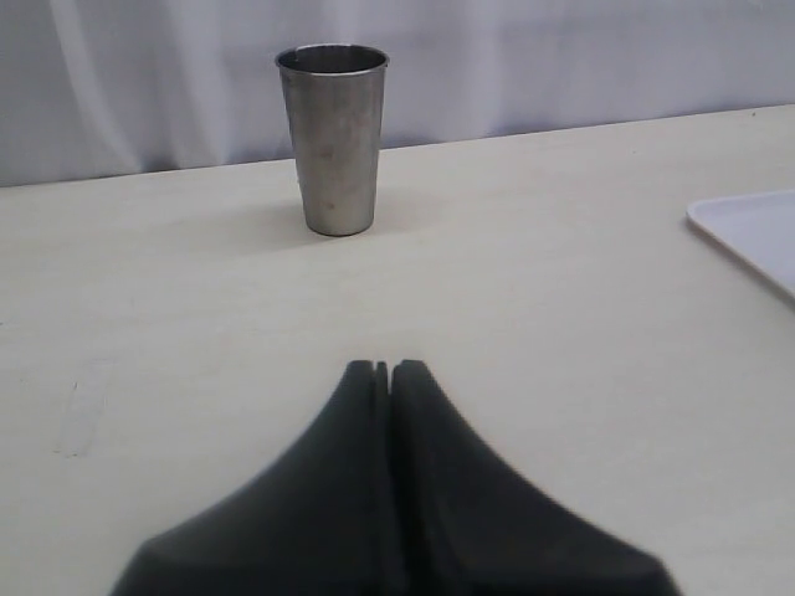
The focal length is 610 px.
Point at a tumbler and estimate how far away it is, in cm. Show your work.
Location: (332, 140)
Edge pixels: (332, 44), (332, 236)
Size in the image = 236 − 44 = 192 px
Physical size ≈ 16.0 cm
Distance = focal length × physical size / size in the image = 610 × 16.0 / 192 = 50.8 cm
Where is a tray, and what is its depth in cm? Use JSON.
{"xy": [750, 235], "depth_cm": 52.3}
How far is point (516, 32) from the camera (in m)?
0.68
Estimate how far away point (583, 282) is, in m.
0.47
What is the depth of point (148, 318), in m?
0.43
